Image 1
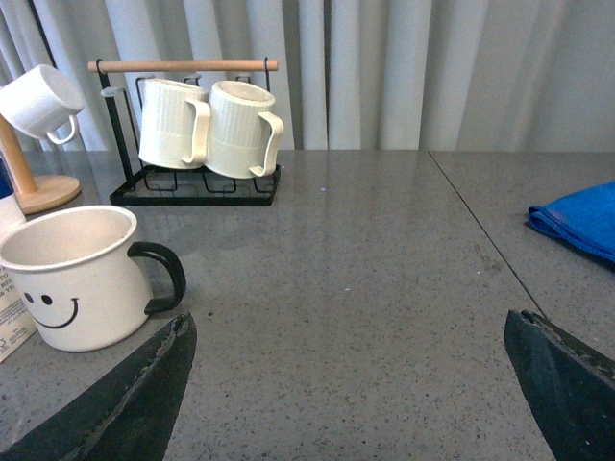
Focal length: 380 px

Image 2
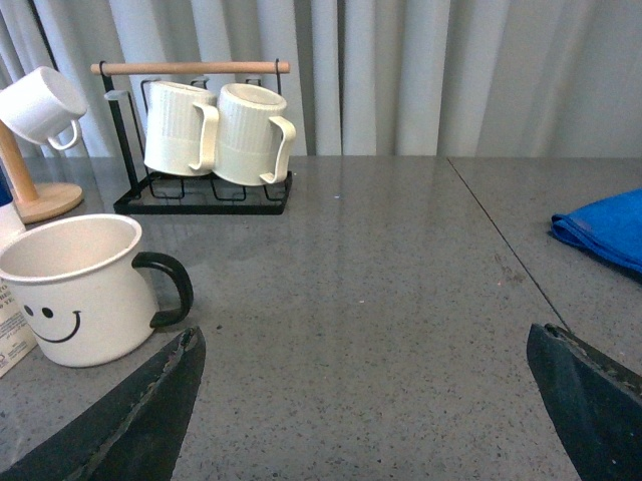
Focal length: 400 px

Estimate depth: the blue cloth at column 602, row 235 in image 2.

approximately 41.8 cm

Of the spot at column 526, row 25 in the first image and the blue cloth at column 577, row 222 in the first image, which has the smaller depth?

the blue cloth at column 577, row 222 in the first image

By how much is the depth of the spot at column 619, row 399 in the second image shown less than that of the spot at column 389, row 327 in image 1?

24.7 cm

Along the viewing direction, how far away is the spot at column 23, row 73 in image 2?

approximately 67.7 cm

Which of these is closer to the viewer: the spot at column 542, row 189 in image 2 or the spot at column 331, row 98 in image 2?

the spot at column 542, row 189 in image 2

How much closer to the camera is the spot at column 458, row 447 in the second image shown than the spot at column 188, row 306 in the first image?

10.3 cm

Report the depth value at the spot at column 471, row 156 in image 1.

approximately 69.6 cm

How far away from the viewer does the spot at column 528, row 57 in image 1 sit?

approximately 67.5 cm

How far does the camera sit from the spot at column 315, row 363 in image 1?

approximately 28.8 cm

